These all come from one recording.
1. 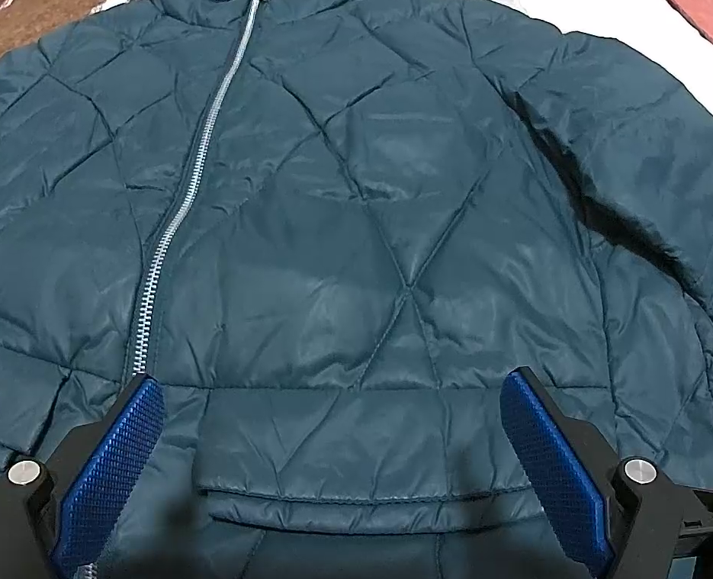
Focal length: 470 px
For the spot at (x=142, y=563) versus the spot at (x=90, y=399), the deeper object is the spot at (x=90, y=399).
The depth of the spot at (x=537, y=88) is 0.227 m.
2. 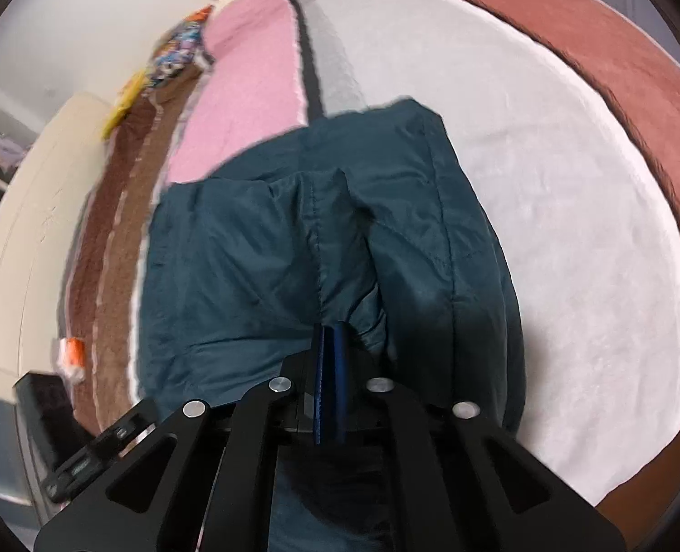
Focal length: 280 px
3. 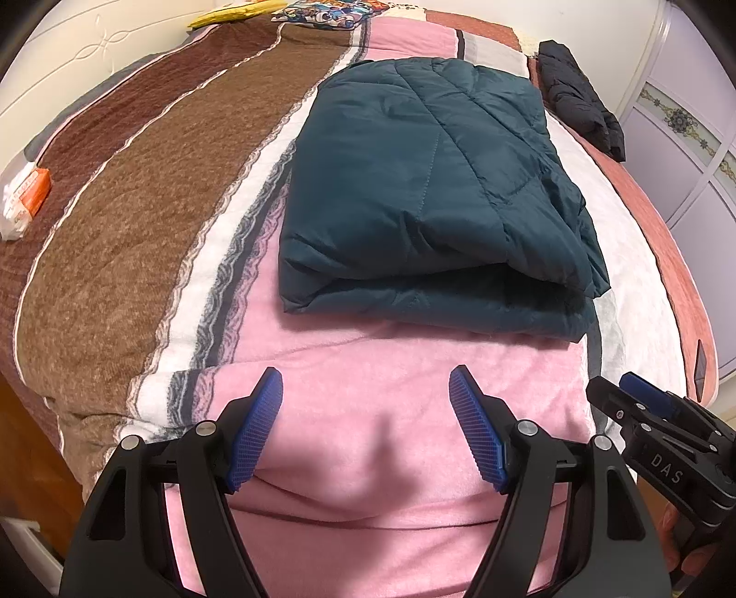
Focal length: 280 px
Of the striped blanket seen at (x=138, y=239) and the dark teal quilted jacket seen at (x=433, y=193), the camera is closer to the dark teal quilted jacket.
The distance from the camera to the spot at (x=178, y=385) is 0.149 m.
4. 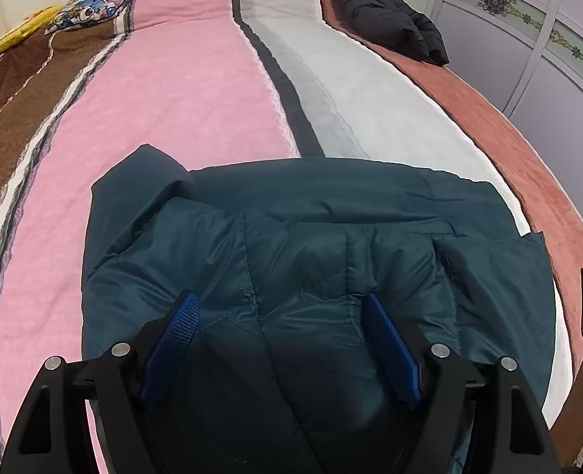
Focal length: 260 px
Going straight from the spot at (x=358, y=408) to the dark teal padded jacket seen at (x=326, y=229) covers 0.091 m.
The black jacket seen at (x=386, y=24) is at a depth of 0.521 m.
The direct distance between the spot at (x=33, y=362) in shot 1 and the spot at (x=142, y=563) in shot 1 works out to 0.101 m.
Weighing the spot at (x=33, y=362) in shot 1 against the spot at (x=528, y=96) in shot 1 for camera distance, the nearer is the spot at (x=33, y=362) in shot 1.
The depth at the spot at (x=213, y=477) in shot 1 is 0.145 m.
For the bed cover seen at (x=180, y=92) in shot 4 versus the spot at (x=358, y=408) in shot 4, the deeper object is the bed cover seen at (x=180, y=92) in shot 4.
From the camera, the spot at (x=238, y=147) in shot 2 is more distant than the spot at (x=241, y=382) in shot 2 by 0.195 m.
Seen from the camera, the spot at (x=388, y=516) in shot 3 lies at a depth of 0.151 m.
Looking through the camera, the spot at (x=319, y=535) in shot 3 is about 0.136 m away.
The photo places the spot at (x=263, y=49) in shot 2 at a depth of 0.468 m.
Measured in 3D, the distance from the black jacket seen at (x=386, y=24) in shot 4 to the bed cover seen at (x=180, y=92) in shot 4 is 0.612 m.
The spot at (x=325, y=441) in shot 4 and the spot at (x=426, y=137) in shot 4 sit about 0.342 m from each other.
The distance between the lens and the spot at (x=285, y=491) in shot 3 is 0.145 m.
